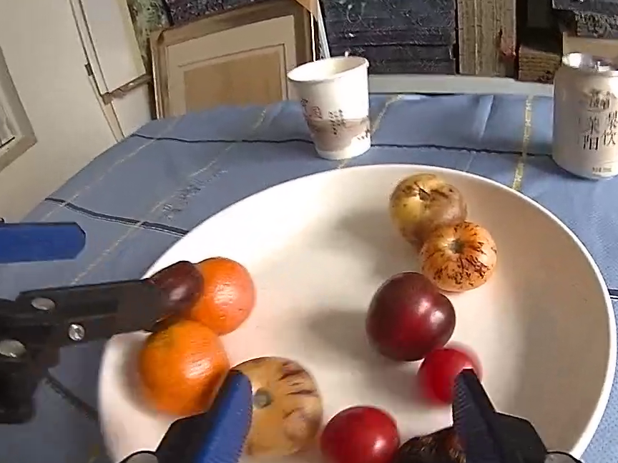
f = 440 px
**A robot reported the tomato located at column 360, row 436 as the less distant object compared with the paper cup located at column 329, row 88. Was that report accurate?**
yes

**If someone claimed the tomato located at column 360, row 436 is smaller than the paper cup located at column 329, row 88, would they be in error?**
no

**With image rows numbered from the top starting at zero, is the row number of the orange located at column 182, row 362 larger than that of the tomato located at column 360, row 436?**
no

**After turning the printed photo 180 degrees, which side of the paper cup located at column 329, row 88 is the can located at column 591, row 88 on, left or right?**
left

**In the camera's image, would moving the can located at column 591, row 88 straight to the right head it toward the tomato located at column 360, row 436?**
no

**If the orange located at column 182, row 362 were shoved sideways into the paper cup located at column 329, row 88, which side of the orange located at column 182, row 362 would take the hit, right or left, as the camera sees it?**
right

